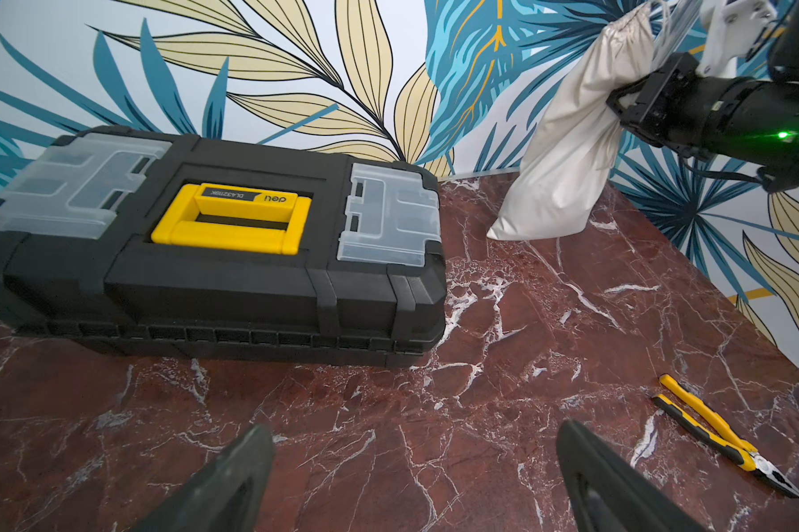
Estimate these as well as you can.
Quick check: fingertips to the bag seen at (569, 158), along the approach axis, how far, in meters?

0.375 m forward.

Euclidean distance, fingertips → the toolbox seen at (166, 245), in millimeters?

268 mm, roughly.

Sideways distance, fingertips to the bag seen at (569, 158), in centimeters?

From here, 21.9 cm right.

